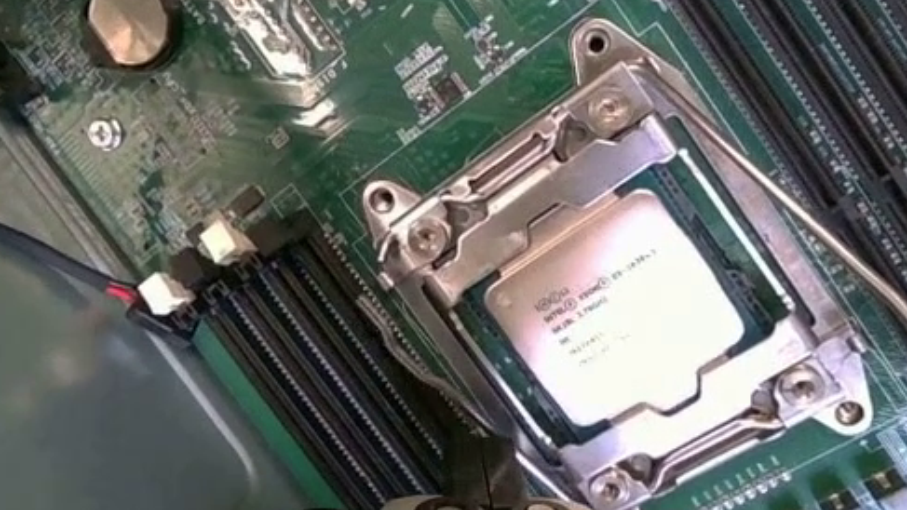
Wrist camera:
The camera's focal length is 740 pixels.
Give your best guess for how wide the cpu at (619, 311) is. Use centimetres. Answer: Something like 4.3 cm.
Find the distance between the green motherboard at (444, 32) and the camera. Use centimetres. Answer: That's 15.5 cm.
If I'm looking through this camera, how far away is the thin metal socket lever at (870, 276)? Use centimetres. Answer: 13.9 cm or so.
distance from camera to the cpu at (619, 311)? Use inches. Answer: Depth: 6.0 in.
